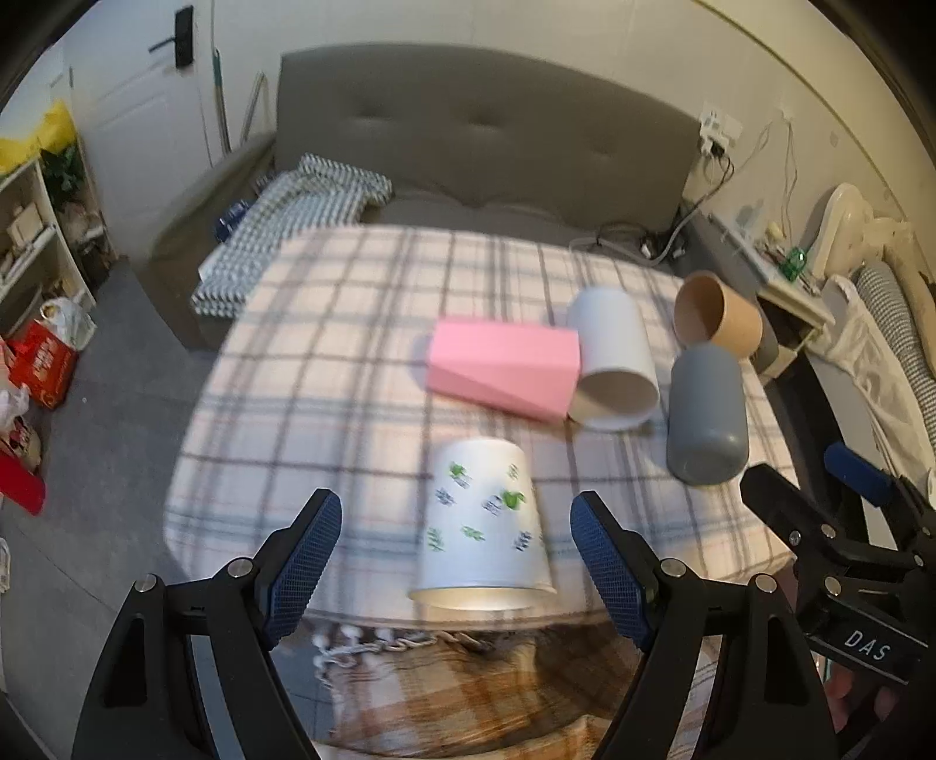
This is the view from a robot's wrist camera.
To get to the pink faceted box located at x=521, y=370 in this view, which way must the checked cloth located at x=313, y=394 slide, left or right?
right
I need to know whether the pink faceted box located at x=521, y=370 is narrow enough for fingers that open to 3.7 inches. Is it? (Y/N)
Y
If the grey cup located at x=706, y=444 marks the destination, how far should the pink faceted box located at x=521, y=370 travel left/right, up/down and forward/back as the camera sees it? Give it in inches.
5.4 inches right, 1.9 inches down and 0.5 inches back
